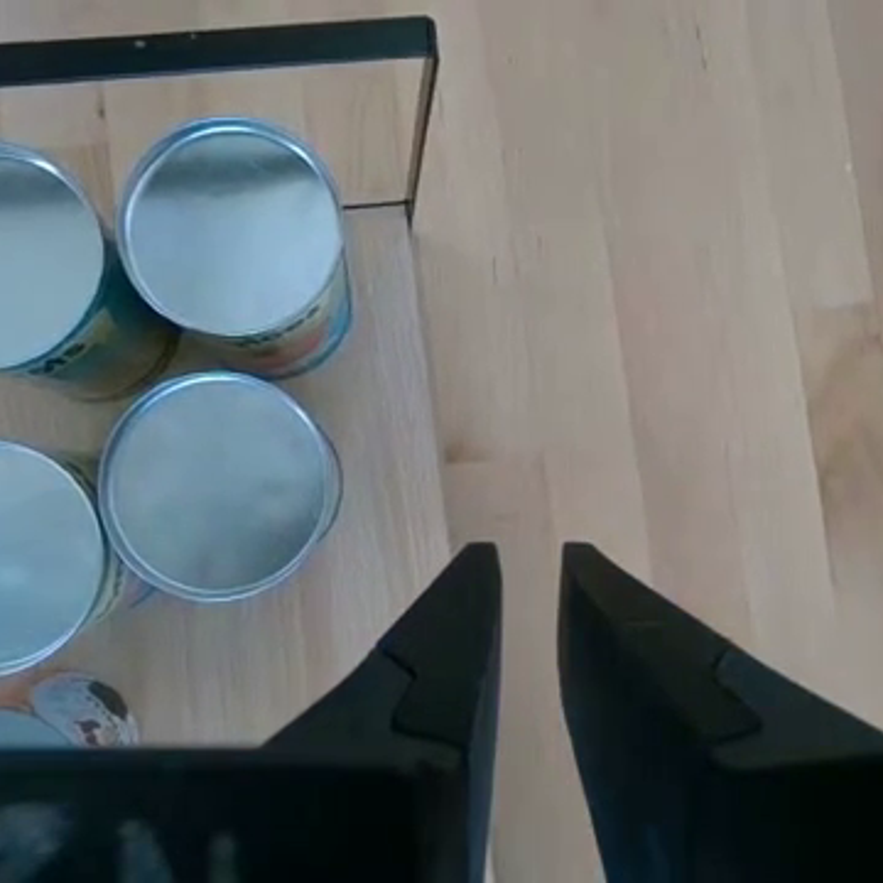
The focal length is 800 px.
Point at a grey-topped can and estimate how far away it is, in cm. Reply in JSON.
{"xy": [217, 499], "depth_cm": 24.0}
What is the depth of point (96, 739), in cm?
28.4
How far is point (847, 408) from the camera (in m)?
0.411
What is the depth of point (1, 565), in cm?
23.0
